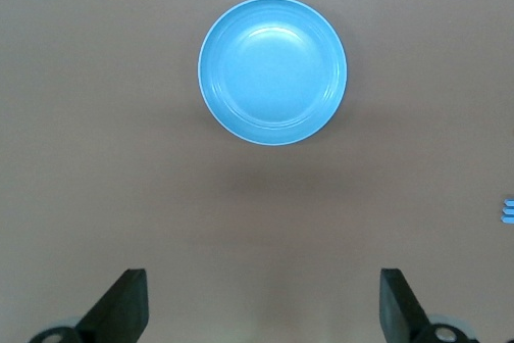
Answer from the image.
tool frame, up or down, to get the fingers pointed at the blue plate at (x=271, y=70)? up
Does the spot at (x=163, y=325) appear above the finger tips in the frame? no
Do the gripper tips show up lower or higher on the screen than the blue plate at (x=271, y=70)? lower
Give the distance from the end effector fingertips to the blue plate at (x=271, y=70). 40.5 centimeters
